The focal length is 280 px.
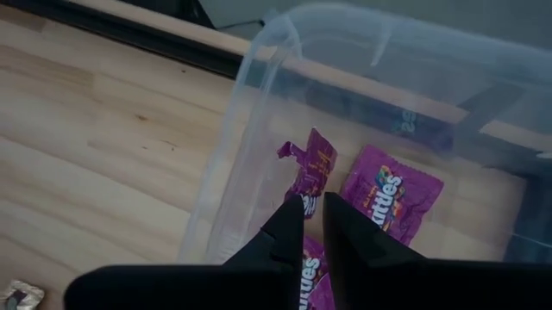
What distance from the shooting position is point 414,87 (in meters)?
0.233

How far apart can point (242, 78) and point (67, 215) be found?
26.6cm

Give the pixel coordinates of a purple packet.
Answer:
[308,168]

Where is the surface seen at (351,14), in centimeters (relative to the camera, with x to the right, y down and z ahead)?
(2.8, -5.6, 10.9)

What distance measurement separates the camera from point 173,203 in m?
0.263

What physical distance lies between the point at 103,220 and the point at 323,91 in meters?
0.241

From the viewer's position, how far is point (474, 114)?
0.736 ft

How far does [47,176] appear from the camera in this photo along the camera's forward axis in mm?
280

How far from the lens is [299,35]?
0.369ft

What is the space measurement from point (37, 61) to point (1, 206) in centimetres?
15.3

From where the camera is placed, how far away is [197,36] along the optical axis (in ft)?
0.881

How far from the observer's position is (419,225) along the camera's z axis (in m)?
0.233

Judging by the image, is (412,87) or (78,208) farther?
(78,208)

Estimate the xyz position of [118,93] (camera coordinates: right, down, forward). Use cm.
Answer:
(-16.1, -6.4, 28.1)

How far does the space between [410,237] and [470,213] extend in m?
0.056

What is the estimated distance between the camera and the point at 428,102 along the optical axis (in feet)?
0.773

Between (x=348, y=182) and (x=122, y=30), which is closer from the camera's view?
(x=348, y=182)

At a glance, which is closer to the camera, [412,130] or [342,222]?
[342,222]
